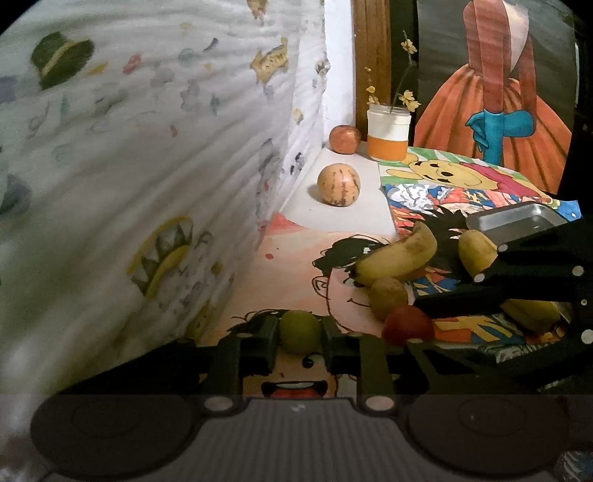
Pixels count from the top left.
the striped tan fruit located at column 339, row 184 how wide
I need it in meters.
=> It measures about 0.05 m.
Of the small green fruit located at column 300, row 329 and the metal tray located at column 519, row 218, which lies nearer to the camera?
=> I'd say the small green fruit.
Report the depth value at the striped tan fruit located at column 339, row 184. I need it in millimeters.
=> The camera is 302 mm from the striped tan fruit located at column 339, row 184.
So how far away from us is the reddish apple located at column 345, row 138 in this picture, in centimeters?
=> Roughly 49 cm from the viewpoint.
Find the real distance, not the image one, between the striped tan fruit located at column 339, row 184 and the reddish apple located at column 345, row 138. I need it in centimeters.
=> That's roughly 24 cm.
